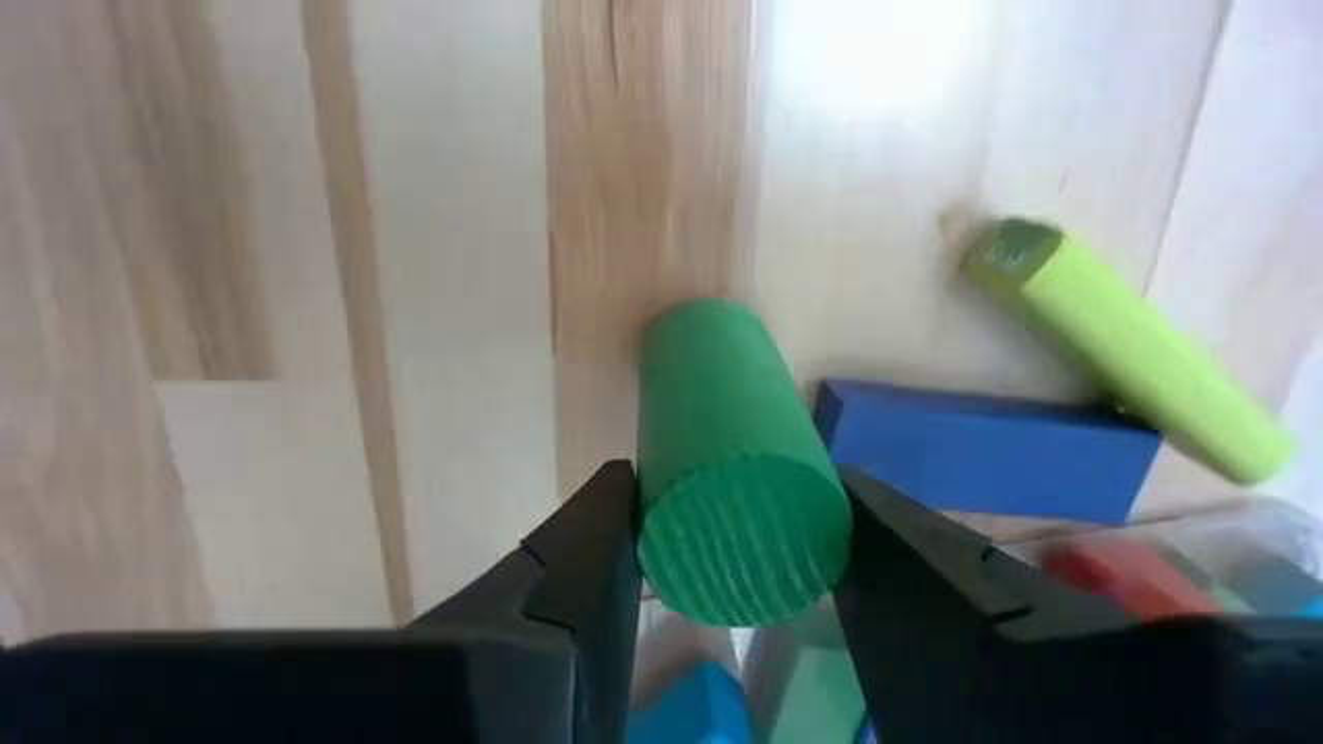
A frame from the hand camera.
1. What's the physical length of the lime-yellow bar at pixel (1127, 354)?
Around 7.7 centimeters
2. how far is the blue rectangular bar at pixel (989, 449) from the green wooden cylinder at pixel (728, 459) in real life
Around 8.4 centimeters
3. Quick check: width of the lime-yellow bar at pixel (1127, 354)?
Around 1.6 centimeters
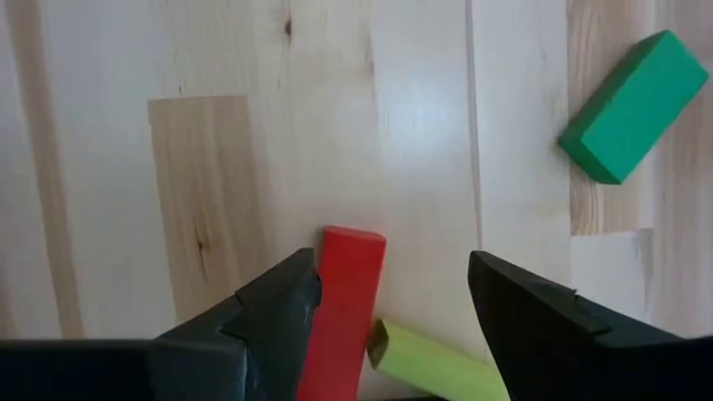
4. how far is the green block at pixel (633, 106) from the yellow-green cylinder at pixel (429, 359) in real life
Around 13.3 centimeters
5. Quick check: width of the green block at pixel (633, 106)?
Around 3.3 centimeters
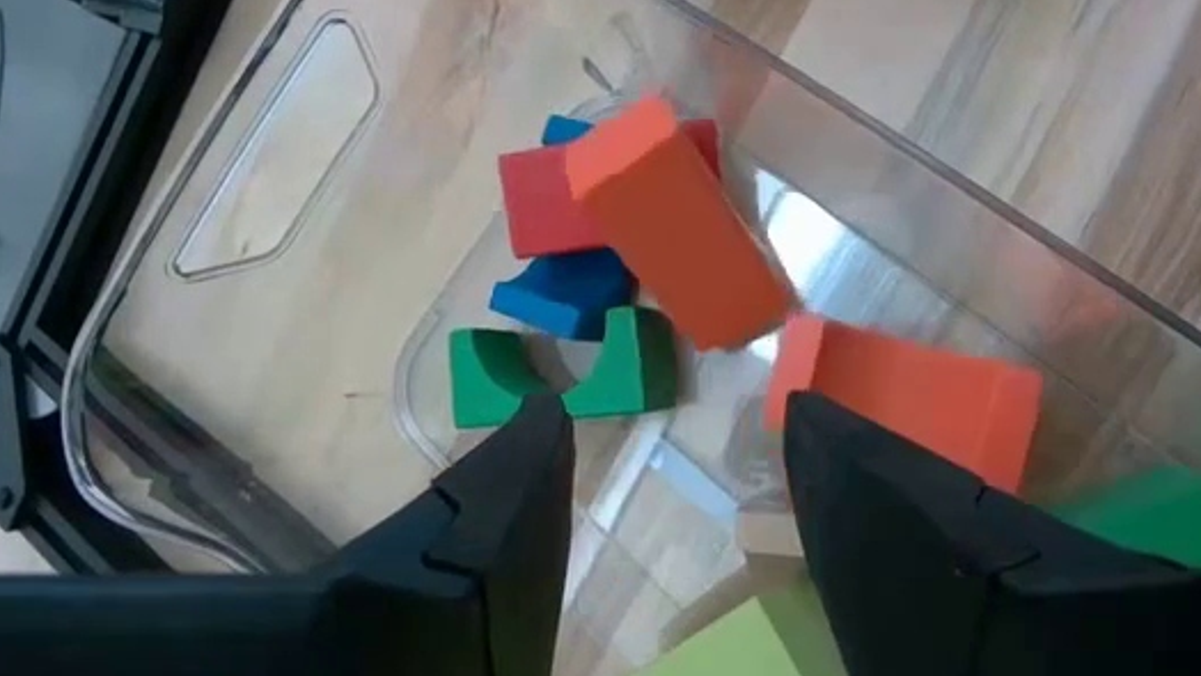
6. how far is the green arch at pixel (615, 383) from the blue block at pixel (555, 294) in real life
Around 3.1 centimeters
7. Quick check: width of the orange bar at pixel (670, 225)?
Around 3.1 centimeters
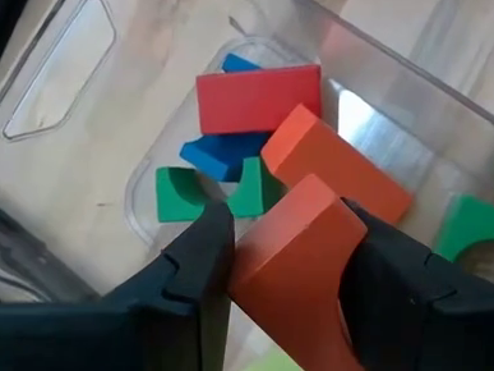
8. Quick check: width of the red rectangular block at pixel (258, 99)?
Around 3.0 centimeters
